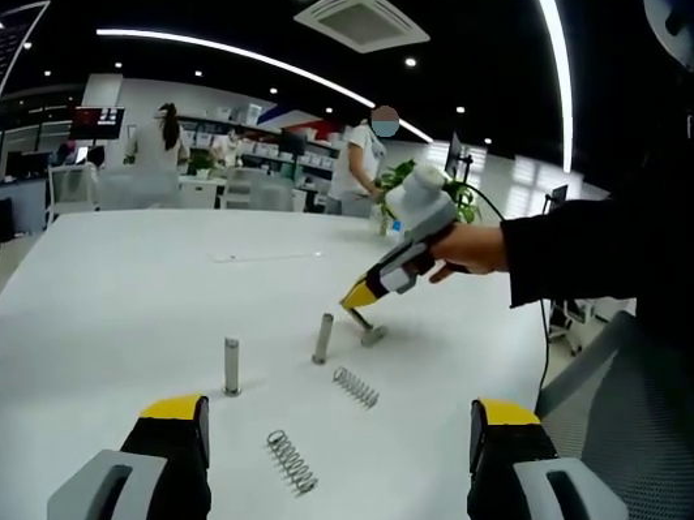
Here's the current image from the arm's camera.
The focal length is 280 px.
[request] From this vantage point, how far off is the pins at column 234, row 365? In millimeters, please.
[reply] ~205 millimeters
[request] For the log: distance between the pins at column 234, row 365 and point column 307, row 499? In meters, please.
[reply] ~0.124 meters
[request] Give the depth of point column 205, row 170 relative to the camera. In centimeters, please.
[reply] ~314.6 centimeters
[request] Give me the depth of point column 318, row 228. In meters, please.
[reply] ~1.076 meters
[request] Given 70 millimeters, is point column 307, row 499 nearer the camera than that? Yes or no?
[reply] no
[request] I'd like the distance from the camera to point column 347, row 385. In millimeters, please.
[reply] ~265 millimeters
